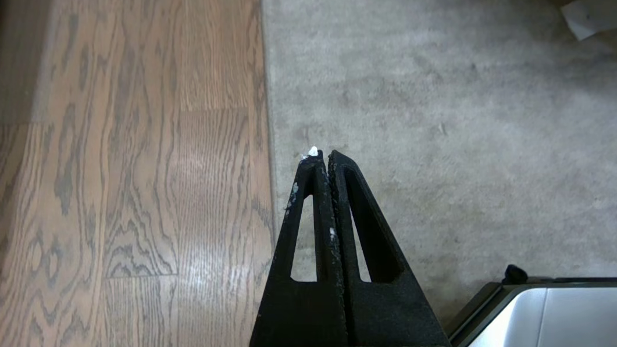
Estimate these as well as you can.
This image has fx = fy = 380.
range to the point at x=118, y=196 (inches): 25.5
camera distance the point at x=473, y=22 minus the point at x=264, y=215 (inches): 4.1
depth of the point at x=284, y=21 (inches): 29.1
lens-to-point at x=596, y=70 distance (inches): 28.5
the point at x=204, y=54 z-depth (inches): 28.4
